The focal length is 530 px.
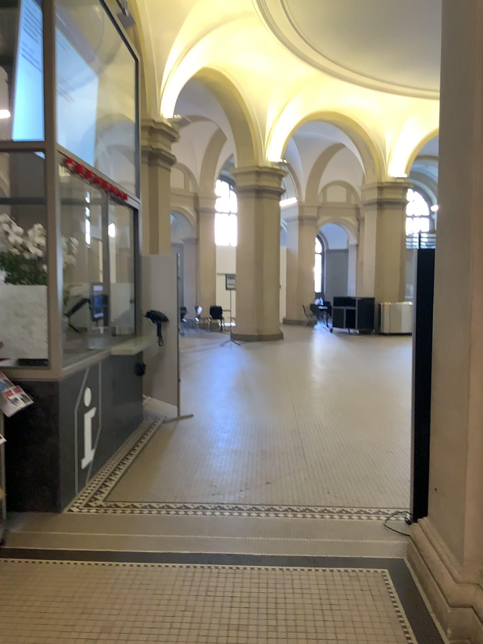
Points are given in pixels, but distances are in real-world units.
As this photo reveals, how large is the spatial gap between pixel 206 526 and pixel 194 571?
0.55 meters

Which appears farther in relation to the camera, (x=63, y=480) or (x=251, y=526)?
(x=63, y=480)

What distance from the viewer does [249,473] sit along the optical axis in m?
4.34

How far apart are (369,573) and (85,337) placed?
292cm

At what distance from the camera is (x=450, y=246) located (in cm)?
269

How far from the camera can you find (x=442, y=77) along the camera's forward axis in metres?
2.59

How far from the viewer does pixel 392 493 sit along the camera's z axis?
3.95 m

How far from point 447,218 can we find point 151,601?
2391mm

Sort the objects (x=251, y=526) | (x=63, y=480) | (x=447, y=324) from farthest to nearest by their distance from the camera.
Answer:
1. (x=63, y=480)
2. (x=251, y=526)
3. (x=447, y=324)

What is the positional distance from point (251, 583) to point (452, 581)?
986mm

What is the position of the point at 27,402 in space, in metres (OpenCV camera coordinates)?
(-1.40, 0.58, 3.53)

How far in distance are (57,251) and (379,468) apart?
304 cm

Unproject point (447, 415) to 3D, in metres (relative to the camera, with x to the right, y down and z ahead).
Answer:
(1.03, 0.50, 2.66)

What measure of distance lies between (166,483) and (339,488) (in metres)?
1.33

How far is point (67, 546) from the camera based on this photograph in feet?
10.4

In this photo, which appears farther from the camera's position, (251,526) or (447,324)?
(251,526)

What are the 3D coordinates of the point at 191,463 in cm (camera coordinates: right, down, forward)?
(-42, 125, 453)

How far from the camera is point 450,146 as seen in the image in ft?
8.57

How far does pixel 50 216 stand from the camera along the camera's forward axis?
3557 mm

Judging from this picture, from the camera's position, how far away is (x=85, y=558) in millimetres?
3021

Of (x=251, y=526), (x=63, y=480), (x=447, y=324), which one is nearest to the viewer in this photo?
(x=447, y=324)

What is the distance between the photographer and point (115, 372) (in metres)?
4.87
